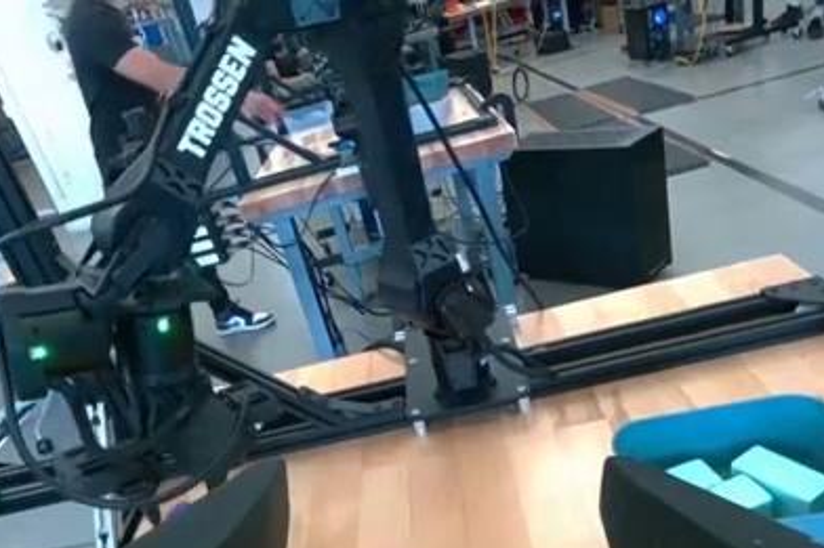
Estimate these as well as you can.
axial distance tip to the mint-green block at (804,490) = 30 cm
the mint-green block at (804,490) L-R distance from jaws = right 26 cm
